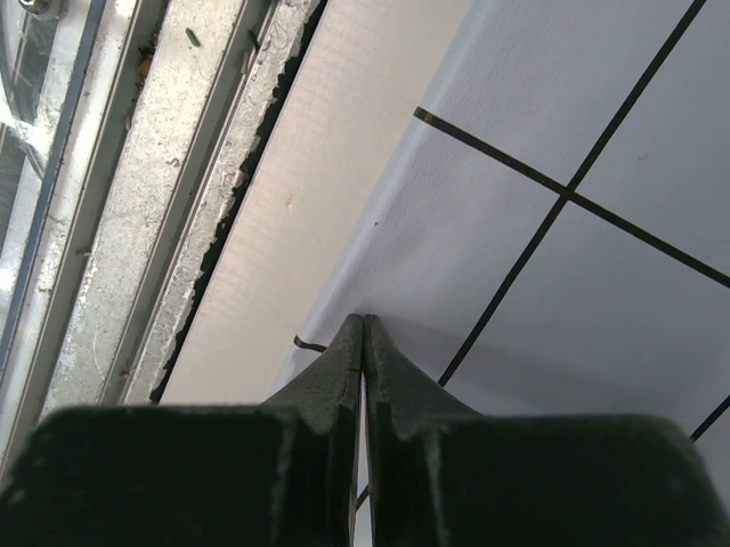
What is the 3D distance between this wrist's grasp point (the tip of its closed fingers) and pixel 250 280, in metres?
0.042

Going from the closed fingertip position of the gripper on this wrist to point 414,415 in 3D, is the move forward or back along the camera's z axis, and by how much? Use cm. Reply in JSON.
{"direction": "back", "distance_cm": 7.8}

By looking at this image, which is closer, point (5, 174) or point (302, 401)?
point (302, 401)

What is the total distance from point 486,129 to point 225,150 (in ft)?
0.267

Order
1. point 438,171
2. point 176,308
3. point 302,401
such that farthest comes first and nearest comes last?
point 176,308
point 438,171
point 302,401

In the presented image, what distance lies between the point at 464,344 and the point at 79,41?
0.511 ft

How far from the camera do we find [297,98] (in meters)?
0.135

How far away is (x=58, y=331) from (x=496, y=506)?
0.620 ft

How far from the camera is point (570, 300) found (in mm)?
142

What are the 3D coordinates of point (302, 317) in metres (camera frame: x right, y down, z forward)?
(-0.023, 0.015, 0.154)

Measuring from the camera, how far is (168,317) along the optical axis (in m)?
0.161

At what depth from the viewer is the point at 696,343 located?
0.459ft

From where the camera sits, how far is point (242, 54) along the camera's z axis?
0.439ft

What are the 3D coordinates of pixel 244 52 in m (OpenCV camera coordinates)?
(-0.037, -0.067, 0.134)

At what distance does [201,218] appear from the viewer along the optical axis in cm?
14.9

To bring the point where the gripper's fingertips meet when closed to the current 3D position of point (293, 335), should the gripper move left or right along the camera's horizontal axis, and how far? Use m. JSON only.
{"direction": "left", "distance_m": 0.024}

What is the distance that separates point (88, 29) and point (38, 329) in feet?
0.362

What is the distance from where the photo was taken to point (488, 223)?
0.137m

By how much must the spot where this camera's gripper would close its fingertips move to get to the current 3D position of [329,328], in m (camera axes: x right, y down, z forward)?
(-0.012, 0.002, 0.004)

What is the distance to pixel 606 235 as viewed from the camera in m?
0.134

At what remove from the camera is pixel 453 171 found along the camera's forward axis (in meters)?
0.134

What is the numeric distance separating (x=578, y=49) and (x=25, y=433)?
24.8 centimetres

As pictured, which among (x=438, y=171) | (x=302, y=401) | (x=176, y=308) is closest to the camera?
(x=302, y=401)

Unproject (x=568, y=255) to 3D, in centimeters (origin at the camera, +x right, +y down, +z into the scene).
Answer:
(6.2, -0.5, 13.7)

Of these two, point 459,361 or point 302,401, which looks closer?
point 302,401

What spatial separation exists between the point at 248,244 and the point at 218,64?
0.056m
